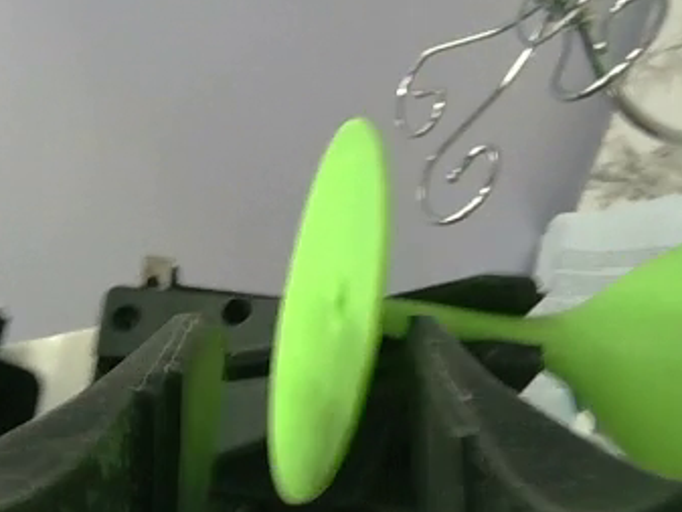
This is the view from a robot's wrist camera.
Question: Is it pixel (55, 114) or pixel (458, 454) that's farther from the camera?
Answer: pixel (55, 114)

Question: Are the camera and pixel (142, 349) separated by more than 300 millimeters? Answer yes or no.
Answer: No.

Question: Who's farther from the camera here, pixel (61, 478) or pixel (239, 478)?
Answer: pixel (239, 478)

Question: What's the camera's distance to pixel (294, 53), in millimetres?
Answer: 796

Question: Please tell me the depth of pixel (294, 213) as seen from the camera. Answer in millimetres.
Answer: 813

